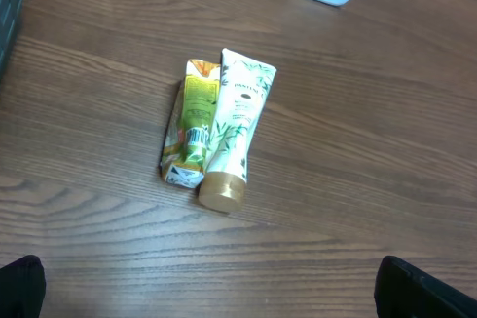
Is my end effector aligned on the green packet inside 0.9 in? -> nope
How far past the fingertips, in the pointing direction, is the green packet? -> 8.5 in
